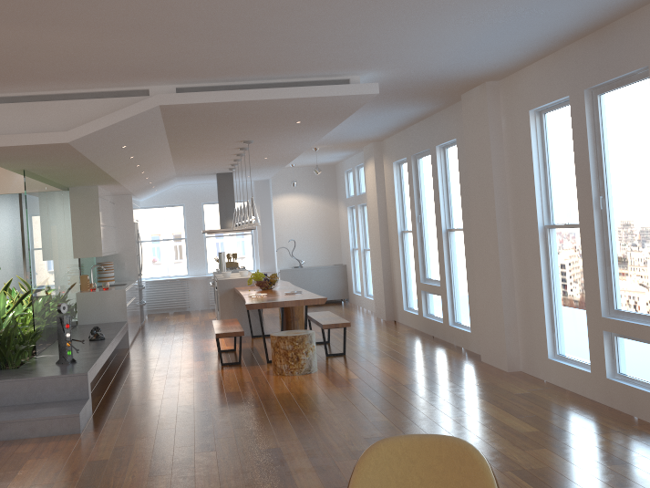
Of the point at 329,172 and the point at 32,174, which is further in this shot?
the point at 329,172

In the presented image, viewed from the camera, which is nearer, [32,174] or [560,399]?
[560,399]

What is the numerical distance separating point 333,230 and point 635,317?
34.8 feet

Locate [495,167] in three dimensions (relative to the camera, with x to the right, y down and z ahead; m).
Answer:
(1.58, -0.72, 7.62)

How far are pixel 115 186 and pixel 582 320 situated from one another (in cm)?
713

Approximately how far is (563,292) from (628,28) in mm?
2311

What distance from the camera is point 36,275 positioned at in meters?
8.28

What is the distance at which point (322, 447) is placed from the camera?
542 cm

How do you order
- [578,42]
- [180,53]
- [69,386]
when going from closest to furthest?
[180,53]
[578,42]
[69,386]

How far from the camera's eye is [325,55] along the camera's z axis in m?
5.87

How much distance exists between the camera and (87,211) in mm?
10960

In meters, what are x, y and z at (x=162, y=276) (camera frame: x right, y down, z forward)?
(-3.28, 0.66, 16.21)

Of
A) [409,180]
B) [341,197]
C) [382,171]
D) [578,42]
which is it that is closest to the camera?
[578,42]

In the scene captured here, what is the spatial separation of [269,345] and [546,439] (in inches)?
219

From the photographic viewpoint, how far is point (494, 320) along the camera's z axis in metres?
7.88

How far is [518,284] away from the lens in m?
7.56

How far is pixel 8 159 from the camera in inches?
278

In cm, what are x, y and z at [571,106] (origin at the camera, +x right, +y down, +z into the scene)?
(188, -105, 627)

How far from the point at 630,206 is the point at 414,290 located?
19.0ft

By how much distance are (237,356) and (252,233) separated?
275 inches

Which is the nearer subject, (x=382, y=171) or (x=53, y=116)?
(x=53, y=116)

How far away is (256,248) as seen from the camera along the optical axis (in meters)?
16.4

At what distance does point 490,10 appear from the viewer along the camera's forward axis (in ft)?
16.4
